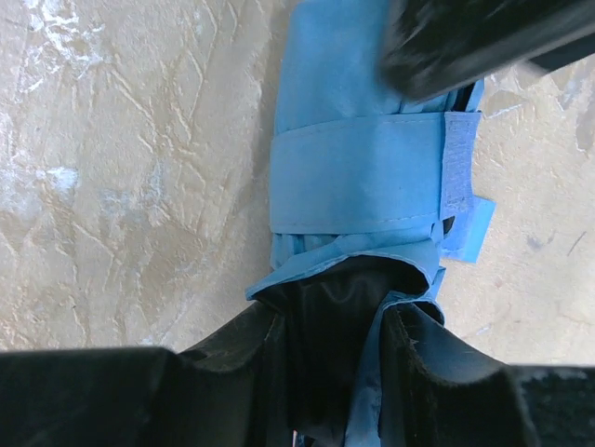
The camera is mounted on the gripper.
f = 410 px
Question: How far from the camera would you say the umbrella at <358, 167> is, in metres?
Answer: 0.107 metres

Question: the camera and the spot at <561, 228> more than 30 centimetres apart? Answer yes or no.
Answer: No

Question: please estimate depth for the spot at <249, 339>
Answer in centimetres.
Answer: 9.3 centimetres

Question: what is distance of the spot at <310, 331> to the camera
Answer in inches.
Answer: 4.5 inches

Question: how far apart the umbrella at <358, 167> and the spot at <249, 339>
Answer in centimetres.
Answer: 5.1 centimetres

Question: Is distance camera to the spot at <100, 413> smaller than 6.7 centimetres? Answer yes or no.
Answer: Yes

